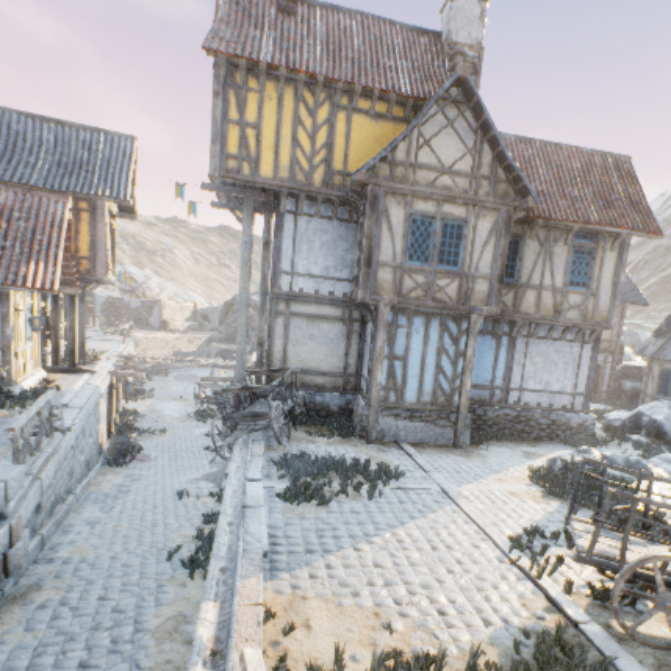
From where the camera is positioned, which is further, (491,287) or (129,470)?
(129,470)

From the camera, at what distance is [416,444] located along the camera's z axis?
1420 cm

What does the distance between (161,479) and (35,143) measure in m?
13.9

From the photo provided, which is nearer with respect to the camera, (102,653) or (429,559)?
(102,653)

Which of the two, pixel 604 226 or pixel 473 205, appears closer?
pixel 473 205

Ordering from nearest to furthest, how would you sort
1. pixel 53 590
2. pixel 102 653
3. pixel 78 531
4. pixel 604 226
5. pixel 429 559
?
pixel 102 653
pixel 429 559
pixel 53 590
pixel 78 531
pixel 604 226

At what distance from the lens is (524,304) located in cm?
1547

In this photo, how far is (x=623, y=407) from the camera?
994 inches

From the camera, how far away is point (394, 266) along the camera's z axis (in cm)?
1406

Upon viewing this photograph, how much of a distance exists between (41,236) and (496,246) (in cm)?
1380

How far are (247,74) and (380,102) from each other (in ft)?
12.3

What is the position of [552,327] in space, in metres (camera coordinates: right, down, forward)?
(7.14, -0.24, 15.75)

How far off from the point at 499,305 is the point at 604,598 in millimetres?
9384

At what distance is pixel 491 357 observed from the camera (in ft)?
52.8

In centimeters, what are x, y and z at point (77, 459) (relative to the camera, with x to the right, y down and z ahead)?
(-713, 356, 1475)

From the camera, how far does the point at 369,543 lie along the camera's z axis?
759cm

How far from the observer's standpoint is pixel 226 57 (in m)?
14.8

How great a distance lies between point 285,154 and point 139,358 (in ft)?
58.1

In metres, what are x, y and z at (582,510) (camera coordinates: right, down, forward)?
(5.18, 3.66, 9.55)

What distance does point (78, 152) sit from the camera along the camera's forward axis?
73.5 feet

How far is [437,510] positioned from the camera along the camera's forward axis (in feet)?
30.0

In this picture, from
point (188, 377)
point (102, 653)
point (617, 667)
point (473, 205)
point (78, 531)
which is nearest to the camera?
point (617, 667)

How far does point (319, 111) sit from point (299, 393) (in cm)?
806
